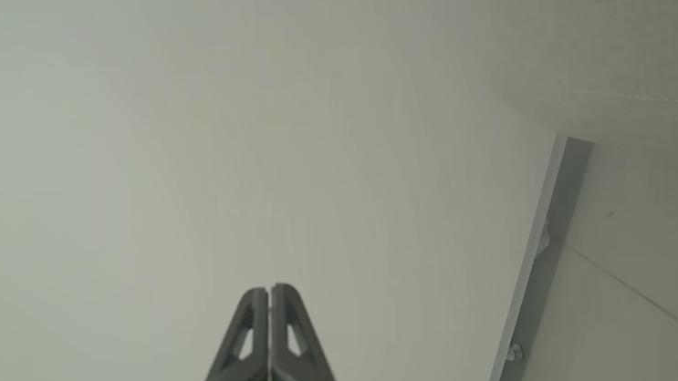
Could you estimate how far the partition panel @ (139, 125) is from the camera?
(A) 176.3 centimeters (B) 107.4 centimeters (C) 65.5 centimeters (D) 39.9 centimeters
C
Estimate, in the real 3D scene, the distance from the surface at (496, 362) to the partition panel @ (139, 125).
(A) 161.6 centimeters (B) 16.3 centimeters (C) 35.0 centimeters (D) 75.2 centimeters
D
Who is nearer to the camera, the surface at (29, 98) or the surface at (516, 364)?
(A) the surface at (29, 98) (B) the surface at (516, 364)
A
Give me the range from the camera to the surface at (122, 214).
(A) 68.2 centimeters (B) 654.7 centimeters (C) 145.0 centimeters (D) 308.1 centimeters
A
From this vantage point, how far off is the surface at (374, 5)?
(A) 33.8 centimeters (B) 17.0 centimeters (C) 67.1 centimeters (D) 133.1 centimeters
C
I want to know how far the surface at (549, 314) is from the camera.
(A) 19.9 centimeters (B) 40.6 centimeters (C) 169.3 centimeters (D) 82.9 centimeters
D
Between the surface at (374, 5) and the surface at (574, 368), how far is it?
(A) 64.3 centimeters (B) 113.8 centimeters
A
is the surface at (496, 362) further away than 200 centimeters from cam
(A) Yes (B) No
B
